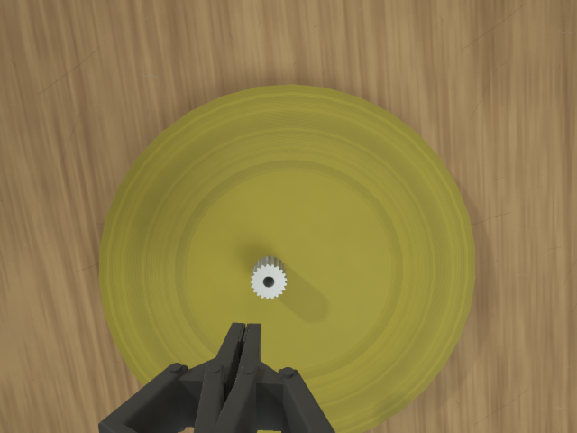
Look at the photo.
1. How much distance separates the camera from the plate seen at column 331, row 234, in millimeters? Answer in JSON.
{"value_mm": 248}
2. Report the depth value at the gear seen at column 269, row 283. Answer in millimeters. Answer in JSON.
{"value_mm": 236}
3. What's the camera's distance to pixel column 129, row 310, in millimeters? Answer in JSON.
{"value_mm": 239}
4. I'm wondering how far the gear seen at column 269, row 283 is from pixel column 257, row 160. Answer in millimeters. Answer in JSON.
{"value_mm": 81}
